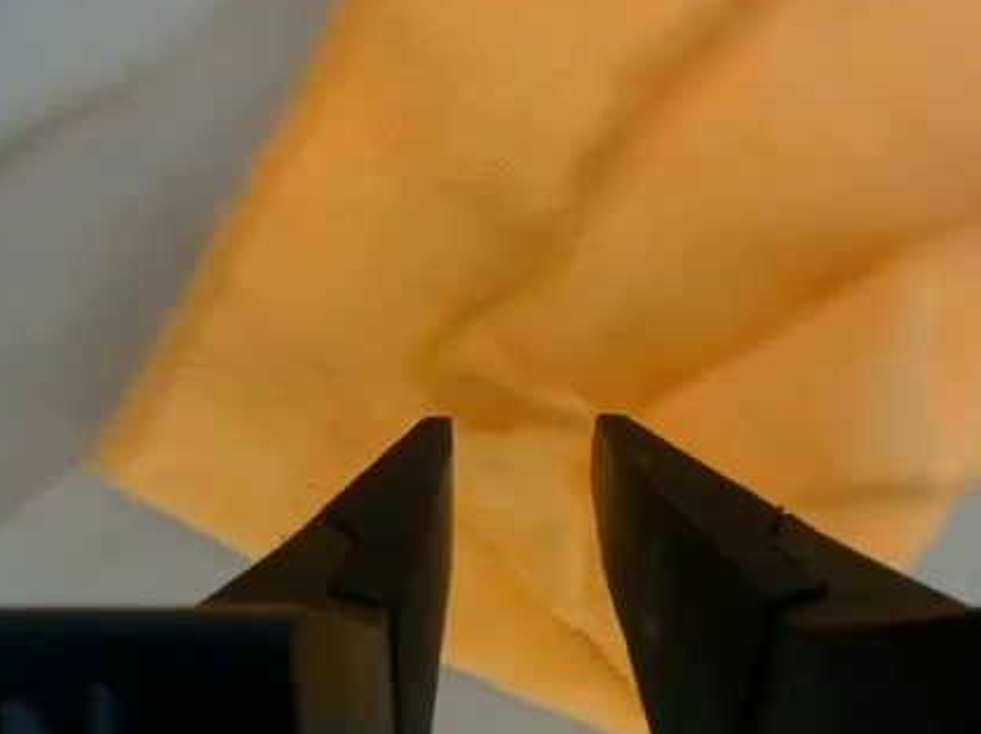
What distance lies between the ridge and the tips of the gripper? Answer in m. -> ~0.040 meters
